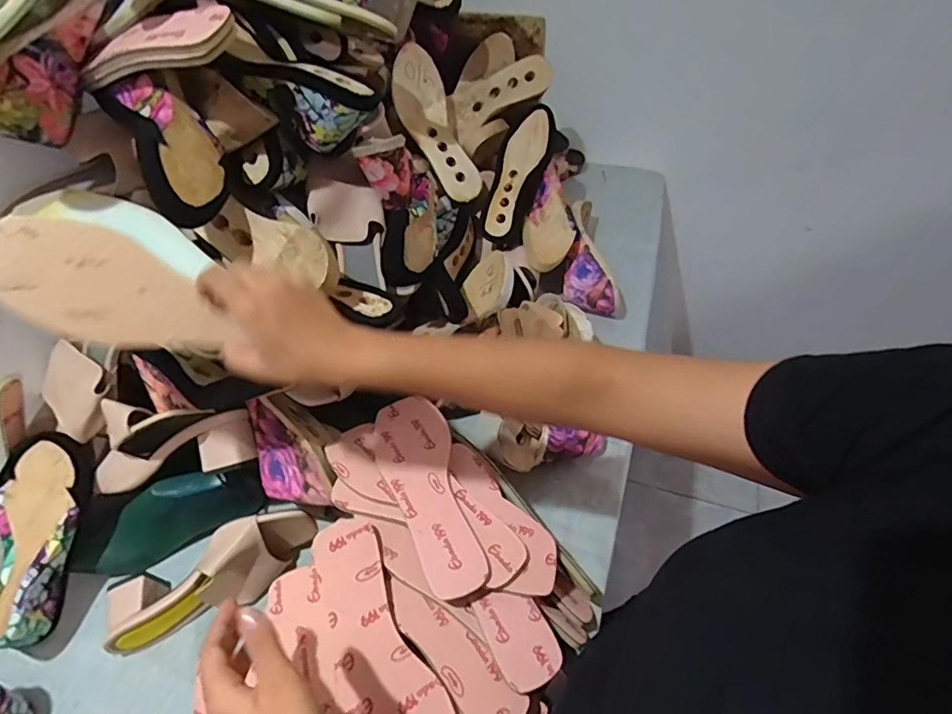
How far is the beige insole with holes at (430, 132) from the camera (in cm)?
79.5
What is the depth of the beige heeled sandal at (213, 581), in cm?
55.9
